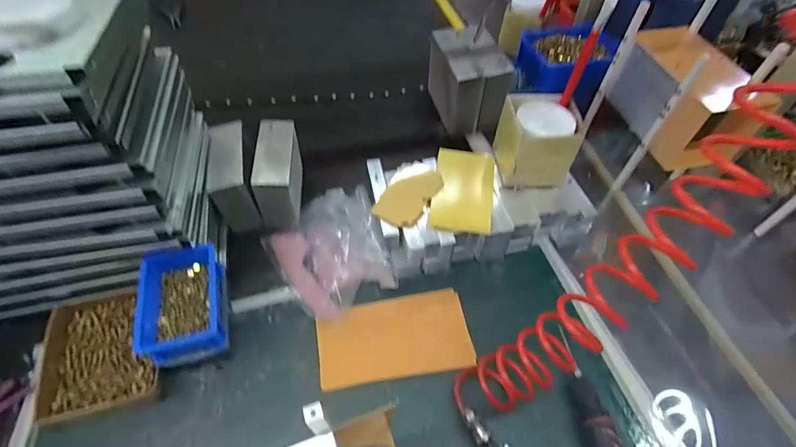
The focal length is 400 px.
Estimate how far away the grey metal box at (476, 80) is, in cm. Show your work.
Edge pixels: (469, 25), (469, 133)
Real size ≈ 24.3 cm
Apparent size = 133 - 25 = 108 px
Distance = focal length · real size / apparent size = 400 · 24.3 / 108 = 90.0 cm
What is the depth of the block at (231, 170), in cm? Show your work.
Edge pixels: (216, 125), (240, 233)
Real size ≈ 20.1 cm
Apparent size = √((240 - 216)² + (233 - 125)²) = 111 px
Distance = focal length · real size / apparent size = 400 · 20.1 / 111 = 72.4 cm
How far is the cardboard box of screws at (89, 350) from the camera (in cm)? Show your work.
Edge pixels: (36, 404), (158, 371)
Real size ≈ 17.9 cm
Apparent size = √((158 - 36)² + (404 - 371)²) = 126 px
Distance = focal length · real size / apparent size = 400 · 17.9 / 126 = 56.8 cm
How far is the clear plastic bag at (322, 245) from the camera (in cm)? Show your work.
Edge pixels: (305, 206), (352, 302)
Real size ≈ 17.2 cm
Apparent size = √((352 - 305)² + (302 - 206)²) = 107 px
Distance = focal length · real size / apparent size = 400 · 17.2 / 107 = 64.3 cm
